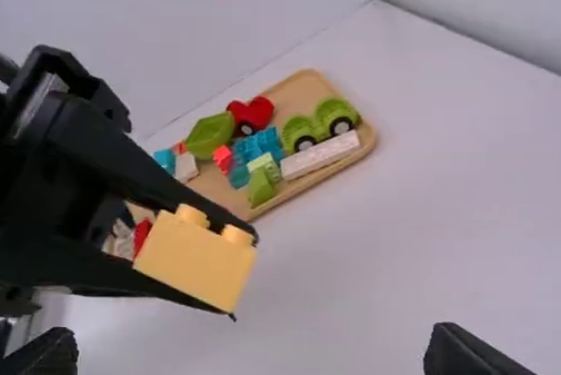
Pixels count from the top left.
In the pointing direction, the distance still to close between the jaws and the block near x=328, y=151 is 405 mm.
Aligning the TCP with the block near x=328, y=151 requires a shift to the right.
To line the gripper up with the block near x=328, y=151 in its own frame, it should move 87 mm right and 109 mm down.
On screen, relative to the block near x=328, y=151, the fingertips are lower.
